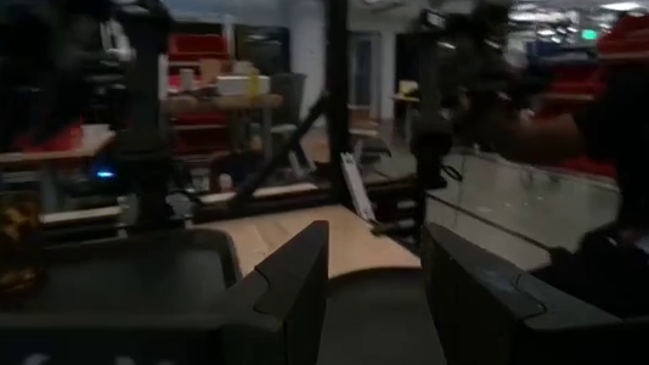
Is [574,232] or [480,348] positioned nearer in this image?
[480,348]

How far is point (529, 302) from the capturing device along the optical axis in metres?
0.06

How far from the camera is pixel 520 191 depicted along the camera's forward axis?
2.92m

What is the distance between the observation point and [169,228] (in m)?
0.70

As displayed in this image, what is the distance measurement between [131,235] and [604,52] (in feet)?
9.14

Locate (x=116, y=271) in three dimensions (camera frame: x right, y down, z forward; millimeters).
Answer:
(-294, 126, 572)

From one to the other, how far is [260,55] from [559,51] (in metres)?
3.29

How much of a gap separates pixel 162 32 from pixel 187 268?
1.116 feet

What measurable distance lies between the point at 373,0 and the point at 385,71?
32.76 inches

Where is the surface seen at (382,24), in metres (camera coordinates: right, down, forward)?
(0.691, -1.875, 4.613)

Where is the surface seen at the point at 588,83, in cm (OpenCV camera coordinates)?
(167.2, -62.6, 237.0)

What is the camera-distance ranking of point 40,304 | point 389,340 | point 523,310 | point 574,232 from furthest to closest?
point 574,232, point 40,304, point 389,340, point 523,310

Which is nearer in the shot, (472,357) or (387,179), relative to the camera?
(472,357)

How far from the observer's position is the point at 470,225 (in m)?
2.41

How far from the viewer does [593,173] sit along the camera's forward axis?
8.036ft

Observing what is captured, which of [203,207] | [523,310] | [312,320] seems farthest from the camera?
[203,207]

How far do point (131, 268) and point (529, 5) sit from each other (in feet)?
15.45

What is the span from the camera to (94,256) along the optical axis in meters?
0.61

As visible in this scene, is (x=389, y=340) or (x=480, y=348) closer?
(x=480, y=348)

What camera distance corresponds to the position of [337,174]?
790 mm

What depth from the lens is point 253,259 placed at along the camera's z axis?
0.59m

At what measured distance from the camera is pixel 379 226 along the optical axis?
66.7 cm

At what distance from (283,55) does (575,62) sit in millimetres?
3294
